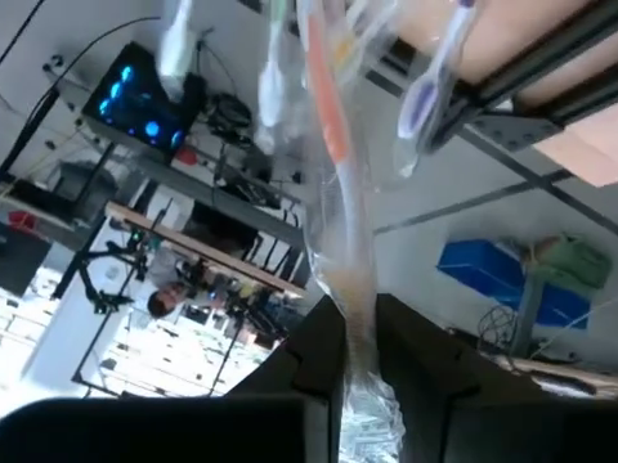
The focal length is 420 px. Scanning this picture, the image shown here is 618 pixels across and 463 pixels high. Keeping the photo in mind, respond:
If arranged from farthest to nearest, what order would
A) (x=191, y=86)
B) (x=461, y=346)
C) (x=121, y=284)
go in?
(x=121, y=284) → (x=191, y=86) → (x=461, y=346)

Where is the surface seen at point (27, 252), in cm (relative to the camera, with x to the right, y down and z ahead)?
(-168.5, 12.7, 251.7)

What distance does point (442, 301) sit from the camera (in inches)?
180.19

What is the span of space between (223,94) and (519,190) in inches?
64.71

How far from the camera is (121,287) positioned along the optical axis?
9.573 ft

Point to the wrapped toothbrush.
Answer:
[359,309]

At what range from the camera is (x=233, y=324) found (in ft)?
9.985

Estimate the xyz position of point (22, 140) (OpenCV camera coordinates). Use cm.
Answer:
(-185.7, -58.9, 273.0)

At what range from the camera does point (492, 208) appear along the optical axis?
7.611 ft

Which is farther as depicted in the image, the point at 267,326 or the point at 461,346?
the point at 267,326

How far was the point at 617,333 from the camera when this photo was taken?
10.330 ft

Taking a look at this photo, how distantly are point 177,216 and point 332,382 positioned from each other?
9.309ft

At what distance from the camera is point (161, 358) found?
3081mm

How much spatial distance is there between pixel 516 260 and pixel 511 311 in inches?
34.59

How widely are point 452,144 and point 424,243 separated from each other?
1404 millimetres

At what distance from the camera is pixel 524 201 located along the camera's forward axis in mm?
2104

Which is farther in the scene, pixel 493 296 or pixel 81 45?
pixel 493 296

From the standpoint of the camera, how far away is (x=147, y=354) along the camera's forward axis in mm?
3070
